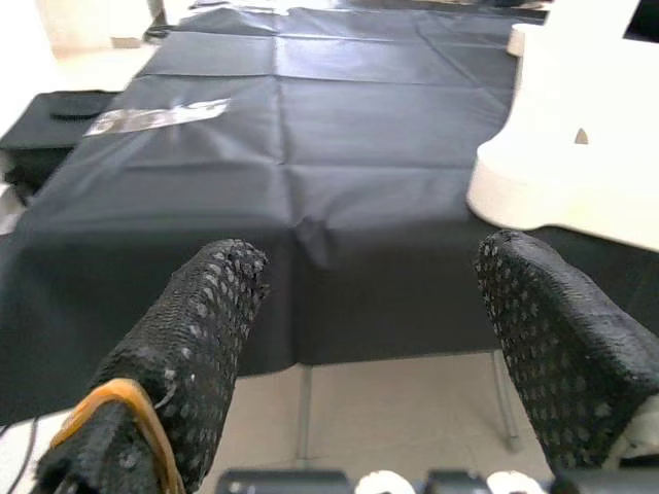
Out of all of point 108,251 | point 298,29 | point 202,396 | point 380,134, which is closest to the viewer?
point 202,396

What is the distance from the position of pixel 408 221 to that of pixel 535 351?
221mm

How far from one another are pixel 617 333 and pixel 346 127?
38.2cm

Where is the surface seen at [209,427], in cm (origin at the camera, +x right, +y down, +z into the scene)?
(-1.8, 2.9, 6.4)

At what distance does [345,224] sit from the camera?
0.286 m

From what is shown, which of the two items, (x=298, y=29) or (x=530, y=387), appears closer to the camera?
(x=530, y=387)

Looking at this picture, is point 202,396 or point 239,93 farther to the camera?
point 239,93

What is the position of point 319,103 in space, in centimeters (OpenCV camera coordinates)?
(-1.0, -15.2, 46.7)

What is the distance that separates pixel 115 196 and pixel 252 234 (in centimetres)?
10.3

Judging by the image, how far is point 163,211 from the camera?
28.2 centimetres

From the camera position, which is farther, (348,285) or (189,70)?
(189,70)

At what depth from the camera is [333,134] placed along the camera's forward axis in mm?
404

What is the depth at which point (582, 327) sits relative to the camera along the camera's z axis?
63 millimetres

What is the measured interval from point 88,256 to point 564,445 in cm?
25.5

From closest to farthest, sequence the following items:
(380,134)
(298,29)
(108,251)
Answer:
(108,251), (380,134), (298,29)

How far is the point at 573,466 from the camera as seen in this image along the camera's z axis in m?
0.064

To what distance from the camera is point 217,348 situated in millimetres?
70

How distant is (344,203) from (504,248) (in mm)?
221

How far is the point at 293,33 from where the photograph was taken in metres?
0.725

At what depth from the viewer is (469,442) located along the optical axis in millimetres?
804

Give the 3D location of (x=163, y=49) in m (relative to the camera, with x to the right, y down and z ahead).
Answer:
(-0.231, -0.265, 0.584)

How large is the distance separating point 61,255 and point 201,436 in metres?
0.230

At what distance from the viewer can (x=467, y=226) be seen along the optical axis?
11.24 inches
